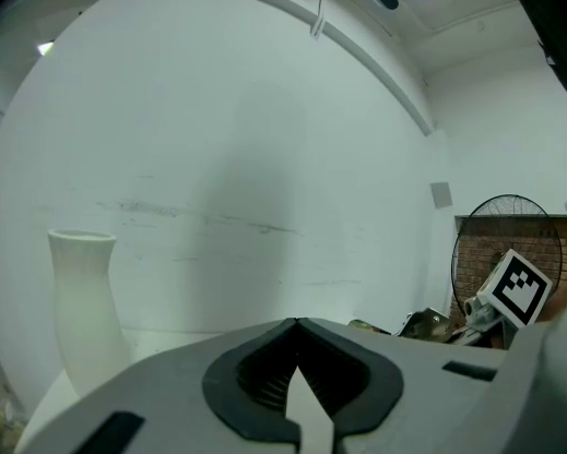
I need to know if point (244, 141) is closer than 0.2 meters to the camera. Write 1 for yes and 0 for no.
0
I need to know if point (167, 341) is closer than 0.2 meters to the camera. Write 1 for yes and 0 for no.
0
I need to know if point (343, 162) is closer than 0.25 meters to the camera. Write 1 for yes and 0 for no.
0
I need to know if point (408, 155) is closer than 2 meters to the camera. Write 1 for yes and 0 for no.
1
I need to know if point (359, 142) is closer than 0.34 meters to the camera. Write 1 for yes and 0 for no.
0
